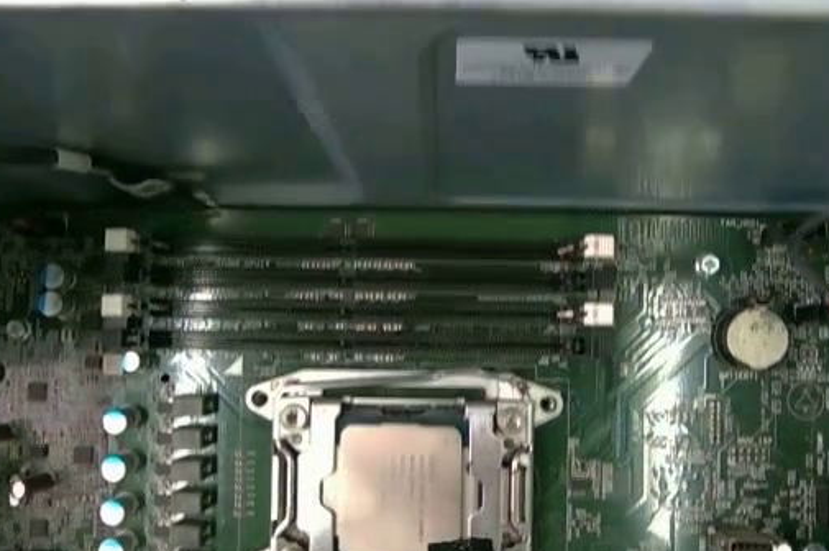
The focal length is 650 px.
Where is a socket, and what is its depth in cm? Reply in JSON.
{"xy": [404, 482], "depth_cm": 20.4}
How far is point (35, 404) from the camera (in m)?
0.214
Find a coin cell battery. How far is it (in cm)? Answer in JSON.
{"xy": [752, 336], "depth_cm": 20.7}
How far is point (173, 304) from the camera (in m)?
0.212
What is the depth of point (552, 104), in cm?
12.4
